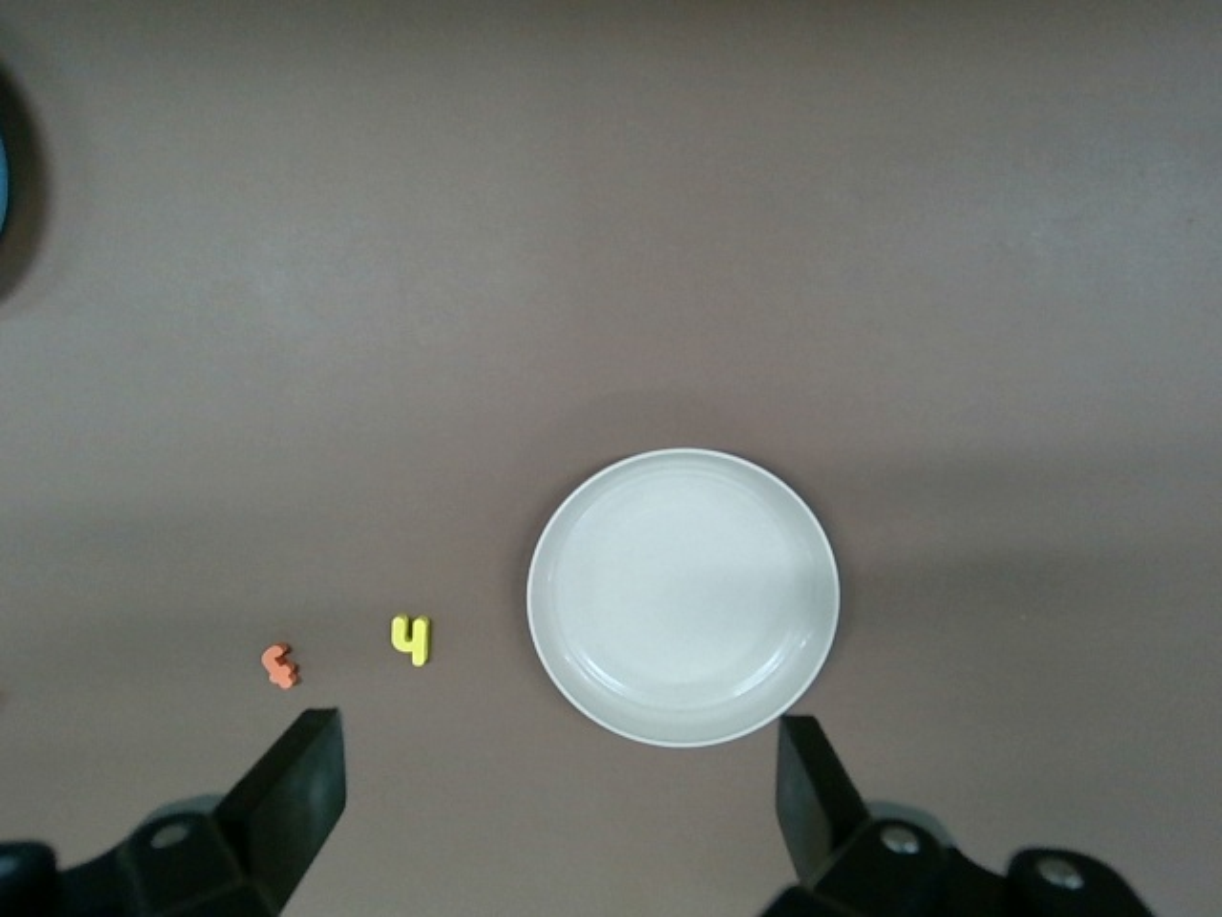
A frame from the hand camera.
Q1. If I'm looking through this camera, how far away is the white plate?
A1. 49 cm

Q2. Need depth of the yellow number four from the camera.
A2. 51 cm

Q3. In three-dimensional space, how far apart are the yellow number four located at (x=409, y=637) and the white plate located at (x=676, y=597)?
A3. 19 cm

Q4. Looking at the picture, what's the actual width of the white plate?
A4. 20 cm

